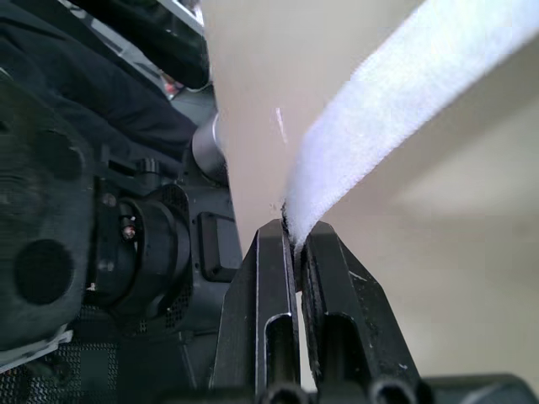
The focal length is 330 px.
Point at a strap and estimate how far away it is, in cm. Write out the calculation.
Position in the image: (396, 108)
Edges: (362, 63), (419, 127)
Apparent span = √((419 − 362)² + (127 − 63)²) = 86 px
Actual span ≈ 1.9 cm
Distance from the camera = focal length × actual span / apparent span = 330 × 1.9 / 86 = 7.3 cm
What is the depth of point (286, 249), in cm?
7.7
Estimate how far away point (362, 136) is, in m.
0.072
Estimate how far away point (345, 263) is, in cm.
7.4
